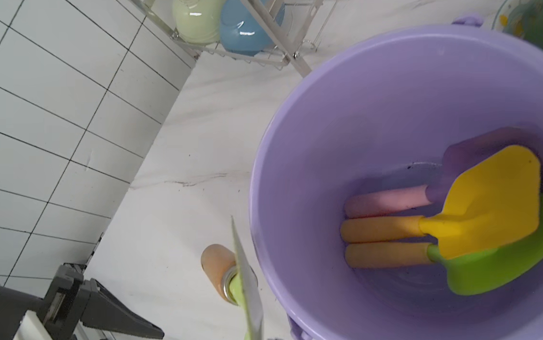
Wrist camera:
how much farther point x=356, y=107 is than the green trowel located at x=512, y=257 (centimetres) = 8.6
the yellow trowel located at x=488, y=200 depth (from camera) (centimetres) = 23.7
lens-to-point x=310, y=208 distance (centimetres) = 31.5
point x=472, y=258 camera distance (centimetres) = 23.4
